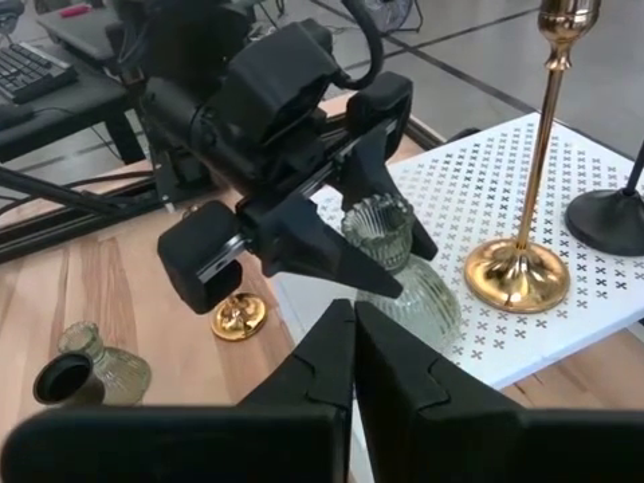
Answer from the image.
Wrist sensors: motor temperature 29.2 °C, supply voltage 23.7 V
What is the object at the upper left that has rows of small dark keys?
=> It is a computer keyboard.
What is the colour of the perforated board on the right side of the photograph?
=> The perforated board is white.
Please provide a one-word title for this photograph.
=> Robotics
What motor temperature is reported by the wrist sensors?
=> 29.2 °C
Depth of pixel (x=468, y=31) from the viewer?
=> 342.6 cm
